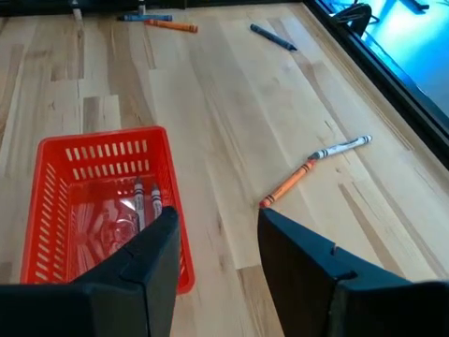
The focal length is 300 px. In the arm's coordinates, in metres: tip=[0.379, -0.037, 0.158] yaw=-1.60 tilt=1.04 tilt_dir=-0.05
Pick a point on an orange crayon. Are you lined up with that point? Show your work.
Orange crayon: at (306, 168)
Spot straight below the gripper: (200, 325)
Gap right in the image ~ 0.117 m
Gap up in the image ~ 0.155 m
Image right, in the arm's axes = (cos(yaw), sin(yaw)) = (cos(-1.60), sin(-1.60)) = (-0.029, -1.000)
Image up, in the arm's axes = (-sin(yaw), cos(yaw)) = (1.000, -0.029)
Move = gap right * image right + gap up * image up = 0.117 * (-0.029, -1.000) + 0.155 * (1.000, -0.029) = (0.152, -0.121) m
Target = tip + move = (0.379, -0.037) + (0.152, -0.121) = (0.531, -0.158) m
Distance to move = sqrt(0.152**2 + (-0.121)**2) = 0.194 m
Lined up (within 0.02 m)? 0.194 >= 0.02, so no
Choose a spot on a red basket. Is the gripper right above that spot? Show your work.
Red basket: at (90, 165)
Spot straight below the gripper: (200, 325)
Gap right in the image ~ -0.108 m
Gap up in the image ~ 0.134 m
Image right, in the arm's axes = (cos(yaw), sin(yaw)) = (cos(-1.60), sin(-1.60)) = (-0.029, -1.000)
Image up, in the arm's axes = (-sin(yaw), cos(yaw)) = (1.000, -0.029)
Move = gap right * image right + gap up * image up = -0.108 * (-0.029, -1.000) + 0.134 * (1.000, -0.029) = (0.137, 0.104) m
Target = tip + move = (0.379, -0.037) + (0.137, 0.104) = (0.516, 0.067) m
Distance to move = sqrt(0.137**2 + 0.104**2) = 0.172 m
Lined up (within 0.02 m)? 0.172 >= 0.02, so no
